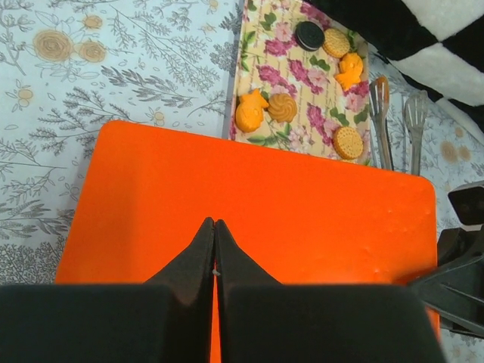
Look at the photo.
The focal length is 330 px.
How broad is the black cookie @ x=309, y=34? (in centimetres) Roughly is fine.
5 cm.

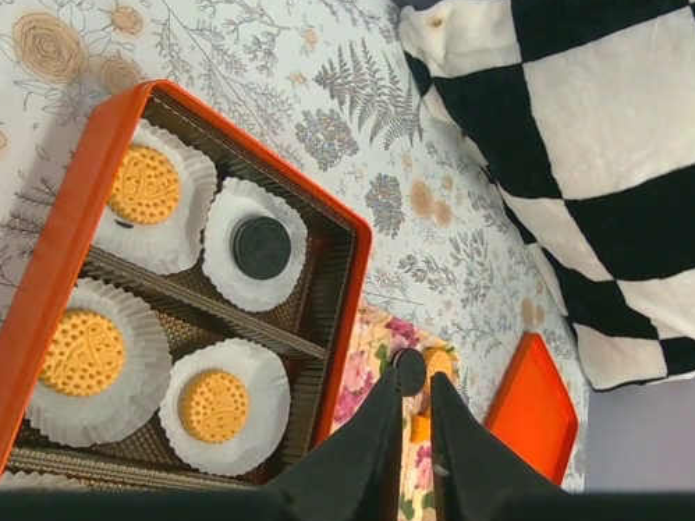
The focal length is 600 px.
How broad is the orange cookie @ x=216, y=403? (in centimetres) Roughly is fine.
5 cm.

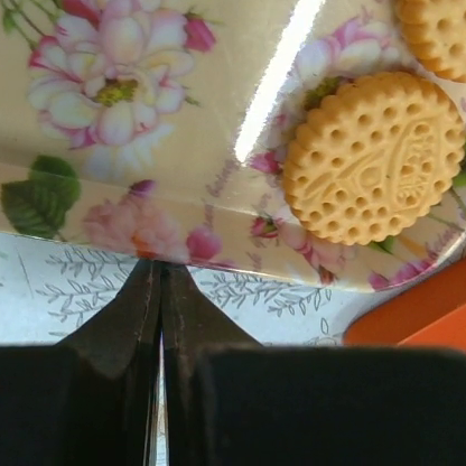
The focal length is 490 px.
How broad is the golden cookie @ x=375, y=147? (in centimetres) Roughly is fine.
5 cm.

